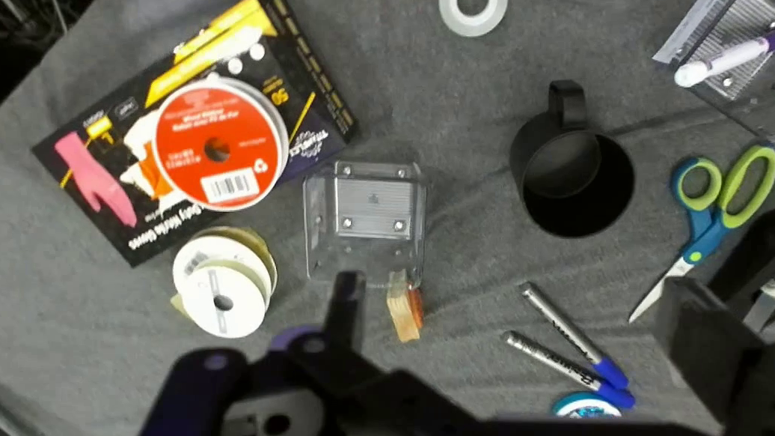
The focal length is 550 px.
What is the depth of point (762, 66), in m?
0.461
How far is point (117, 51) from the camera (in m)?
0.489
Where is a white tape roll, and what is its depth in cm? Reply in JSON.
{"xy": [223, 301], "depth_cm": 54.7}
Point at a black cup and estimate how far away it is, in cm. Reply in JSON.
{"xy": [572, 170], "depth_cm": 48.4}
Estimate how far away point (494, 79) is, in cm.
48.1
